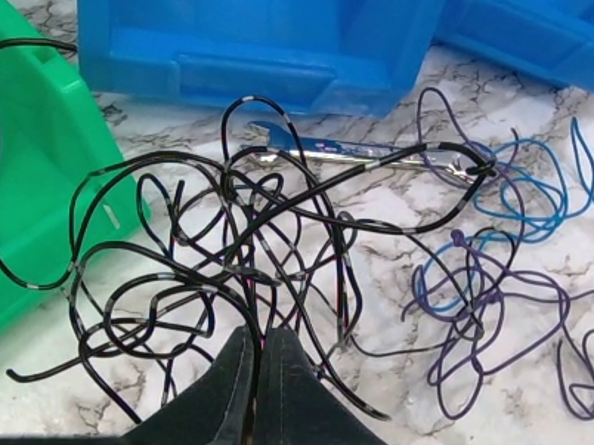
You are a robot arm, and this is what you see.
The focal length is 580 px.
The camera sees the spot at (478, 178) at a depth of 34 cm.
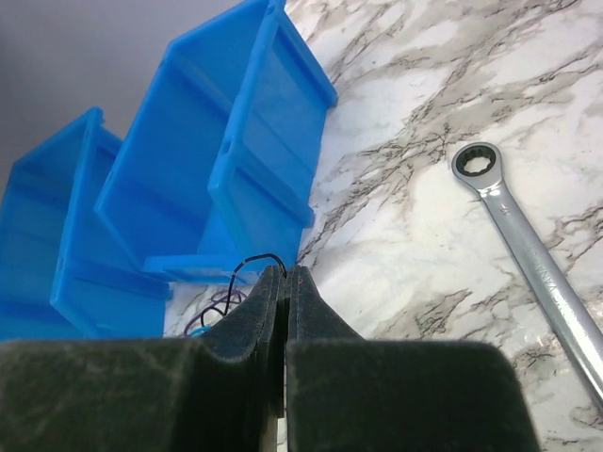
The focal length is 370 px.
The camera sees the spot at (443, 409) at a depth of 3 cm.
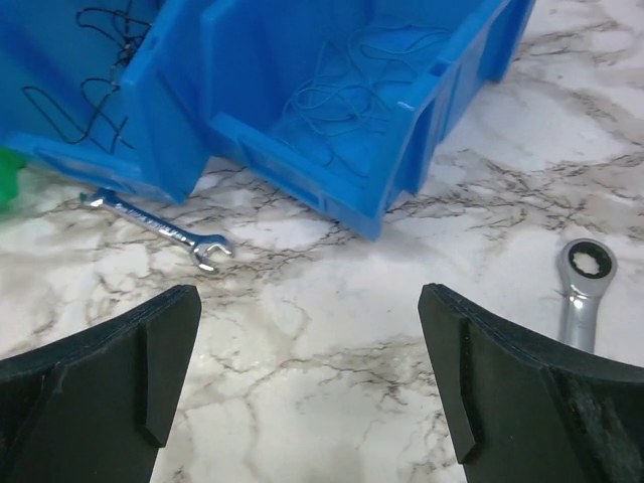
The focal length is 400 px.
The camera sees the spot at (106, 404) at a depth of 9 cm.
